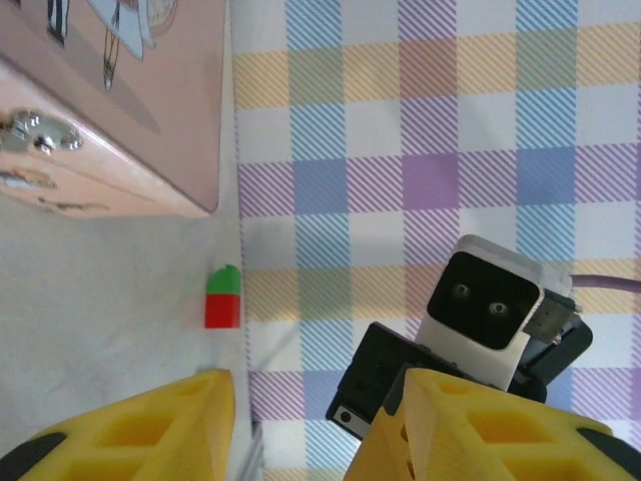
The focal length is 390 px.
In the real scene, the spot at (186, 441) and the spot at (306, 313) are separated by 610 mm, point to point.
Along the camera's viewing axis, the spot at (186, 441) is 61 mm out.
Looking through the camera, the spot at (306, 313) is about 665 mm away.
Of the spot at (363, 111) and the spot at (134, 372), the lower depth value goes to the spot at (134, 372).
